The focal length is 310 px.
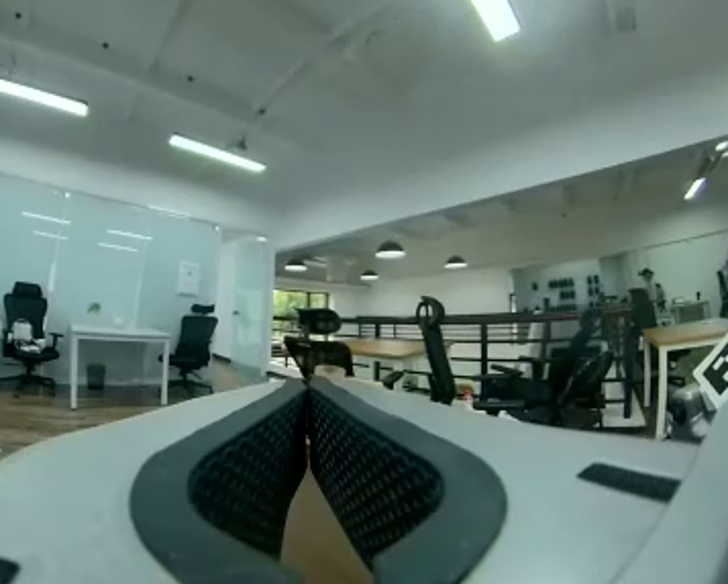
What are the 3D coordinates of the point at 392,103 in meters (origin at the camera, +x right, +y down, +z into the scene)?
(0.451, -2.378, 3.530)

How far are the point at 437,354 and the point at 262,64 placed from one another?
3270 millimetres

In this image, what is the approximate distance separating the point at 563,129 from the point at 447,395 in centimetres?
262.1

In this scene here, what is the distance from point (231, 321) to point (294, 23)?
15.287ft

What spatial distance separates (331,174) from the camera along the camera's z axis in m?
4.231

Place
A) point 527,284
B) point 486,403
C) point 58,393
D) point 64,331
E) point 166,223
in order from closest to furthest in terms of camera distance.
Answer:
1. point 486,403
2. point 58,393
3. point 64,331
4. point 166,223
5. point 527,284

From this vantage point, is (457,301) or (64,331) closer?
(64,331)

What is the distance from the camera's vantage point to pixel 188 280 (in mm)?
3716

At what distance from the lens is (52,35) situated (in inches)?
54.43

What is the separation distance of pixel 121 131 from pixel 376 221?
11.897 ft

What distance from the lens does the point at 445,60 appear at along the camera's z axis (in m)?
2.832

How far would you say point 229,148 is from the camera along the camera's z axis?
3004mm

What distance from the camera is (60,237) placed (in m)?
2.416

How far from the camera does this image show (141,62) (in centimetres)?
219.4

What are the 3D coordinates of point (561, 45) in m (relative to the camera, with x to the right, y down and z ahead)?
(2.176, -2.327, 2.372)

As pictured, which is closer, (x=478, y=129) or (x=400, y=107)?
(x=478, y=129)

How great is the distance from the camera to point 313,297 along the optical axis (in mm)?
5858

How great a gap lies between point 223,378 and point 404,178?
3622 millimetres

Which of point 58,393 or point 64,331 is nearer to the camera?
point 58,393

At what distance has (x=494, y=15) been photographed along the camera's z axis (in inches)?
56.50

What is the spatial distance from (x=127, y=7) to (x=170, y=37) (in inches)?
21.30

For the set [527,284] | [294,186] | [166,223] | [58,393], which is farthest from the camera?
[527,284]

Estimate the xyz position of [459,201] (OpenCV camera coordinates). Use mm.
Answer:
(1028, -919, 3171)
